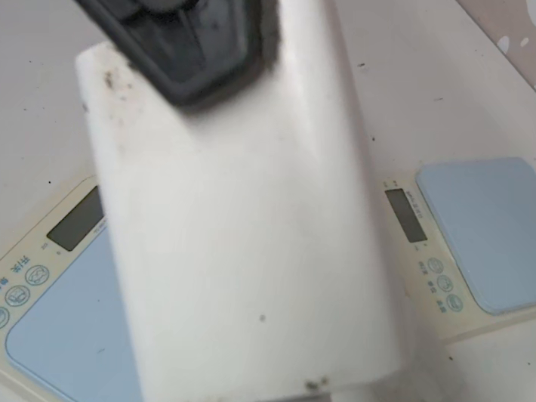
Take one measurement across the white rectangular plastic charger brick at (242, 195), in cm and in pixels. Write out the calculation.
True span ~ 4.4 cm
Endpoints: (105, 225), (371, 168)
Span in pixels = sqrt((371 - 105)**2 + (225 - 168)**2) = 272 px
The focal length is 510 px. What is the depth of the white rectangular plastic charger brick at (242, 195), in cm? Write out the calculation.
Depth = focal length * true span / span in pixels = 510 * 4.4 / 272 = 8.2 cm
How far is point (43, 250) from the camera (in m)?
0.30
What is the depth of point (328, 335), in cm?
7.3
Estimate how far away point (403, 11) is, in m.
0.62
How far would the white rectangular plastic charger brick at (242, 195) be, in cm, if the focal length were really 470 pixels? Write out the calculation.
Depth = focal length * true span / span in pixels = 470 * 4.4 / 272 = 7.6 cm
